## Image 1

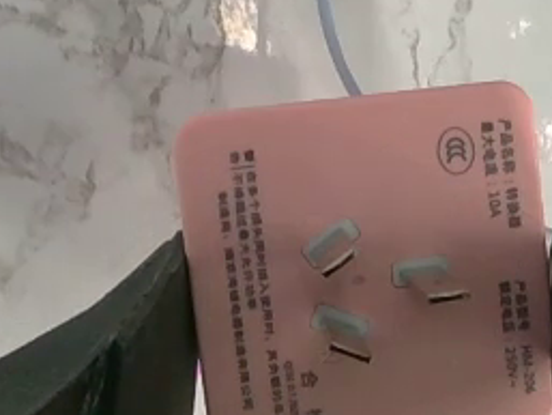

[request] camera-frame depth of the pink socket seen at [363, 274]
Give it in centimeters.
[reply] 13.5 cm
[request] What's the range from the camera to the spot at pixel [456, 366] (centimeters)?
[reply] 13.8 cm
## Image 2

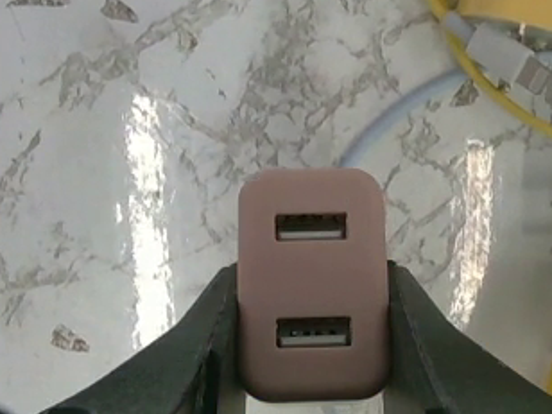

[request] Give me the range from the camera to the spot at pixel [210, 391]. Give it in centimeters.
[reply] 8.8 cm
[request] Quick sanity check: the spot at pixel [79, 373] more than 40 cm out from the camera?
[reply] Nope
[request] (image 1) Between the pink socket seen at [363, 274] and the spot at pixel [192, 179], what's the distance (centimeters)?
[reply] 3.1 cm
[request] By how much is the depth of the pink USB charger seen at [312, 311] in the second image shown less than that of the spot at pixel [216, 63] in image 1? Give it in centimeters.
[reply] 10.2 cm
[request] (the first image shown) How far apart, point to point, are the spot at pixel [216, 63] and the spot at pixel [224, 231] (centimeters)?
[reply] 10.0 cm
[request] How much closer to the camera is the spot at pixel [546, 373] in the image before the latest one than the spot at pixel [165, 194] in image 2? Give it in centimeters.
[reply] 5.1 cm
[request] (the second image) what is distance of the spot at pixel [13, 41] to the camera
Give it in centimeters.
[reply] 18.3 cm
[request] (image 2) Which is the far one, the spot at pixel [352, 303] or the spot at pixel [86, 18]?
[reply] The spot at pixel [86, 18]
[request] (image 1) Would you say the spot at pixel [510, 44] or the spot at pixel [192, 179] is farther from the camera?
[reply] The spot at pixel [510, 44]
